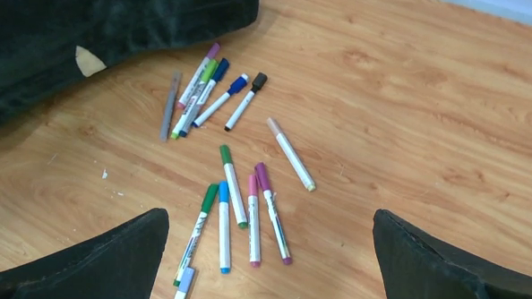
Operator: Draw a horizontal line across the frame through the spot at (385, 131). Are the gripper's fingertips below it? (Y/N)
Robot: Y.
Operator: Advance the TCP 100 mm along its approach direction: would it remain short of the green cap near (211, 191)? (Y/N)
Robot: Y.
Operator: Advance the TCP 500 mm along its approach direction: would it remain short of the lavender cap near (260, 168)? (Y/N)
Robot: N.
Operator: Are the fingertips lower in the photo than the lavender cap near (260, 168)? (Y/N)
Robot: Y.
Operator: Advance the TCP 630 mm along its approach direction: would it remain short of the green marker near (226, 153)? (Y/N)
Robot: N.
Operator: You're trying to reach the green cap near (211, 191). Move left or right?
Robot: Left, I think.
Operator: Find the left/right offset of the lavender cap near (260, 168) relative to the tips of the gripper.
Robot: Roughly 1.0 in to the left for the lavender cap near (260, 168).
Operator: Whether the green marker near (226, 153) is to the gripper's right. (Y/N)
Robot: N.
